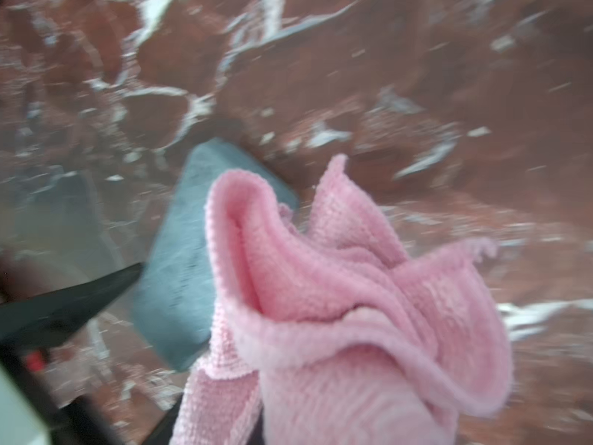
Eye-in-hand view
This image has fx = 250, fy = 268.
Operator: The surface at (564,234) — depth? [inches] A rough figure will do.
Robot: Roughly 5 inches
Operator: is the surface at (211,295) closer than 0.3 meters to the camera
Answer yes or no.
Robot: Yes
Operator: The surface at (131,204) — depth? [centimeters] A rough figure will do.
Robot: Roughly 22 centimeters
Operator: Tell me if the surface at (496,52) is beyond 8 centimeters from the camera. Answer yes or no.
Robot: Yes
